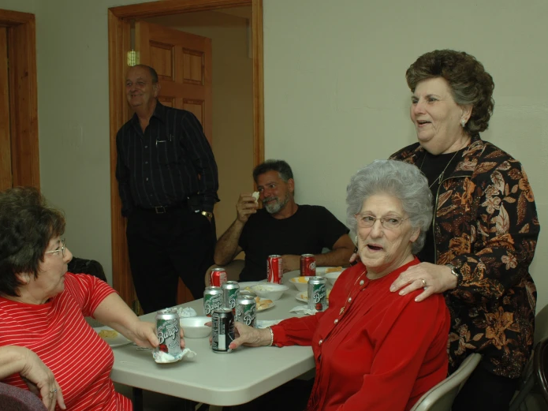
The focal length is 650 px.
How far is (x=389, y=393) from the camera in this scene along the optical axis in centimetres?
155

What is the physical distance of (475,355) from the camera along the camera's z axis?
1.87m

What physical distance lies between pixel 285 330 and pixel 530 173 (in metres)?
1.64

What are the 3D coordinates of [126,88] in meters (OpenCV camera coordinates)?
(-0.92, -0.73, 4.05)

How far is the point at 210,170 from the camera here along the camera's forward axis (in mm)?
3968

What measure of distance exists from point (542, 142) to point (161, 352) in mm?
2086

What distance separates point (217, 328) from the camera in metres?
1.81

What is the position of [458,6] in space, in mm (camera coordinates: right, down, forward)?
(885, -954, 3135)

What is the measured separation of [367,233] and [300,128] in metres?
1.97

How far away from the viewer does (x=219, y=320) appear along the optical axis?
1.80 meters

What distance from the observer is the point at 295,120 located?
145 inches

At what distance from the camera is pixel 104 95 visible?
440 cm

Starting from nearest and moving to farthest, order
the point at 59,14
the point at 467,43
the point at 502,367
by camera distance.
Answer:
the point at 502,367 → the point at 467,43 → the point at 59,14

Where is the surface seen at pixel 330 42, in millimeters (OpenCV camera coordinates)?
(307, -883, 3522)

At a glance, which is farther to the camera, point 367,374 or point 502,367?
point 502,367

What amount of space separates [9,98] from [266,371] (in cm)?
376

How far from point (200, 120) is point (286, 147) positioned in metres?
1.26

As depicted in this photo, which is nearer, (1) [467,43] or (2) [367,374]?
(2) [367,374]

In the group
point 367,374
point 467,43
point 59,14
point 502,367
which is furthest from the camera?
point 59,14

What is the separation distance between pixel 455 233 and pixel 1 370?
1310 millimetres

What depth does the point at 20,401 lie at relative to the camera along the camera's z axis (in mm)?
1183

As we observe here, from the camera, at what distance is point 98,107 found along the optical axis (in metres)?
4.44

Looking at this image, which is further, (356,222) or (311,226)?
(311,226)
